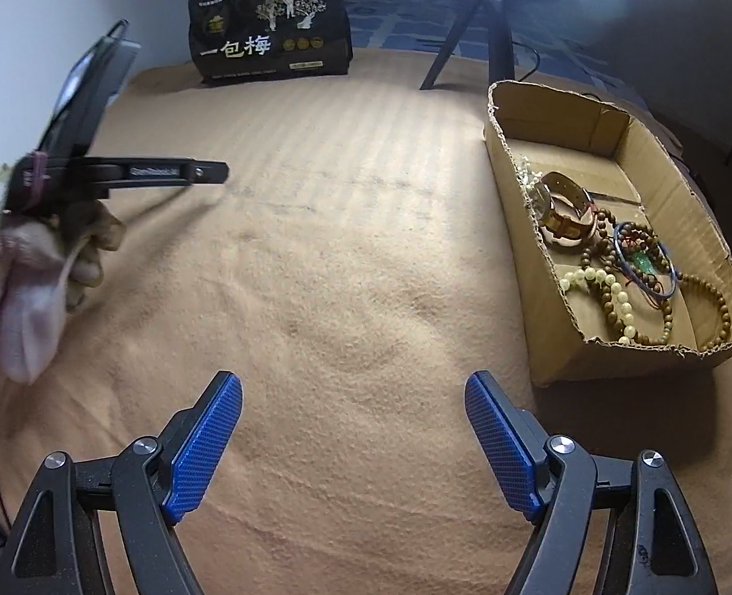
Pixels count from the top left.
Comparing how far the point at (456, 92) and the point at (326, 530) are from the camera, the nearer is the point at (326, 530).
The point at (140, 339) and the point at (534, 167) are three hundred forty-five millimetres apart.
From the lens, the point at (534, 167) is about two hundred sixty-six millimetres away.
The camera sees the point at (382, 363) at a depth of one hundred ninety millimetres.
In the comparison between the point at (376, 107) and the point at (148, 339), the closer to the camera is the point at (148, 339).
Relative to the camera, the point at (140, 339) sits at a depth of two hundred two millimetres.
